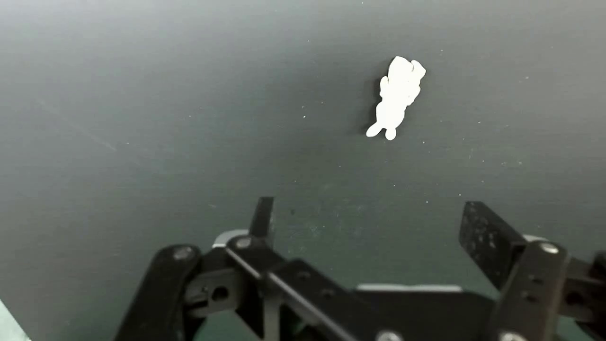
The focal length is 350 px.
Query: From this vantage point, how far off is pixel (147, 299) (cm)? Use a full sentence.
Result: In this image, the depth of pixel (147, 299) is roughly 8.9 centimetres.
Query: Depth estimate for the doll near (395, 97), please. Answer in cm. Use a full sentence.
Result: Measured from the camera, the doll near (395, 97) is 40.5 centimetres away.
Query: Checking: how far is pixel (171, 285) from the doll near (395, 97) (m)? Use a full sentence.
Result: From pixel (171, 285) to the doll near (395, 97) it is 0.361 metres.
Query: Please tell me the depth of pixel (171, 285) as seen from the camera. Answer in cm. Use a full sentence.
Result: The camera sees pixel (171, 285) at a depth of 9.4 centimetres.
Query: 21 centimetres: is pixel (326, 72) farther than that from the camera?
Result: yes
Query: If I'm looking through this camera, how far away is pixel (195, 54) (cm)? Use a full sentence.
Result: The estimated depth of pixel (195, 54) from the camera is 40.4 centimetres.
